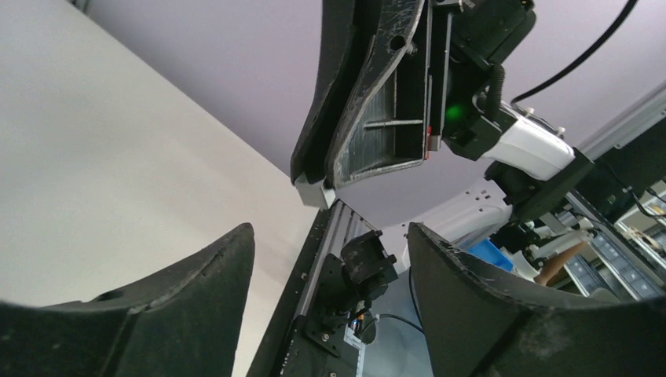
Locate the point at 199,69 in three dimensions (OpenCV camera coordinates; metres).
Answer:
(-0.307, -0.273, 0.756)

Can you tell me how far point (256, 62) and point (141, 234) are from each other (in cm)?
45.1

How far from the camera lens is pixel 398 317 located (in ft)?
2.20

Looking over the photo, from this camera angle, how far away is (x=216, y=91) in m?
0.77

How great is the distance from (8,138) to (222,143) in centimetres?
33.3

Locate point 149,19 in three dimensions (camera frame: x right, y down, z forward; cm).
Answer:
(-40.3, -37.2, 72.5)

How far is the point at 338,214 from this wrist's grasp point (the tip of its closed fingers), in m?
0.66

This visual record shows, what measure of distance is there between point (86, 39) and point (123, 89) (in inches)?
5.52

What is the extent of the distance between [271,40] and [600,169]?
830 millimetres

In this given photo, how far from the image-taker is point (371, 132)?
0.534 ft

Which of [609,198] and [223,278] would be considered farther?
[609,198]

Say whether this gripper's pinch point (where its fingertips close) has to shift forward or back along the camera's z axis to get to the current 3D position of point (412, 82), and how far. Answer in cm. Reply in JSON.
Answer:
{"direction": "forward", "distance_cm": 3.2}

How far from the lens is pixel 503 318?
0.07m

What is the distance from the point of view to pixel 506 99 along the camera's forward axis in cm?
70.6

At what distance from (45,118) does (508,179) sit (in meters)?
0.66

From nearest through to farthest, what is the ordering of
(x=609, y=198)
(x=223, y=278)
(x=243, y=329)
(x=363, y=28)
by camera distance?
(x=223, y=278), (x=363, y=28), (x=243, y=329), (x=609, y=198)

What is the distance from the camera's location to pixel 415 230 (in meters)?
0.14

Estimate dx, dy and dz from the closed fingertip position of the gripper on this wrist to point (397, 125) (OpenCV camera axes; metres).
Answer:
(0.035, -0.053, 0.033)

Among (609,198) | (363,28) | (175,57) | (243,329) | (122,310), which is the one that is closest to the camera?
(122,310)

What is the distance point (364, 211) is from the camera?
2.817ft

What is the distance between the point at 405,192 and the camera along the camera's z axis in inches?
32.17

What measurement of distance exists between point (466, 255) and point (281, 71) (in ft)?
2.32

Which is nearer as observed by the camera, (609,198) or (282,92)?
(282,92)

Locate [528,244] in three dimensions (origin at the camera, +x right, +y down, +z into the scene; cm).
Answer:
(73.9, 20.4, 128.8)

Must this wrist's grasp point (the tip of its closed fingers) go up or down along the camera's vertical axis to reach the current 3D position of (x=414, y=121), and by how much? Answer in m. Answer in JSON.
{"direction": "up", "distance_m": 0.055}

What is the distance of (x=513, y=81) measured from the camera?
688 millimetres

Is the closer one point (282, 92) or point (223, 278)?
point (223, 278)
